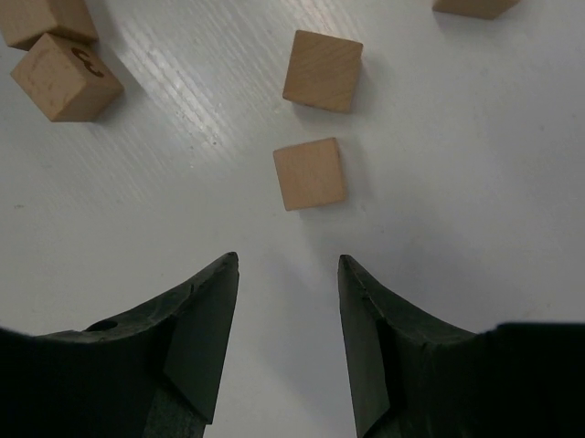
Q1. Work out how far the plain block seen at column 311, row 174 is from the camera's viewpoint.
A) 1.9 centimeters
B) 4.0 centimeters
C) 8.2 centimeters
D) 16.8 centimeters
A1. D) 16.8 centimeters

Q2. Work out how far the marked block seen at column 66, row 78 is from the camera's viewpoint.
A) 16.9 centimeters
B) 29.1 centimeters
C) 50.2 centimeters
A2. A) 16.9 centimeters

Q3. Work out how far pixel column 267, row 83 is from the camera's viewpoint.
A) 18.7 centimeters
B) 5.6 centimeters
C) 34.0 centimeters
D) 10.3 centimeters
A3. A) 18.7 centimeters

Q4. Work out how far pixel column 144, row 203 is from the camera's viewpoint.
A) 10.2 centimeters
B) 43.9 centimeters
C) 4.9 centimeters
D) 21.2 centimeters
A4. D) 21.2 centimeters

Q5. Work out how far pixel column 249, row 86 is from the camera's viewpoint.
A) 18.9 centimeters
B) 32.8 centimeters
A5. A) 18.9 centimeters

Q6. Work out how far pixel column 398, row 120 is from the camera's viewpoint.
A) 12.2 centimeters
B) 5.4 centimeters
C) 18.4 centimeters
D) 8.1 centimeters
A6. C) 18.4 centimeters

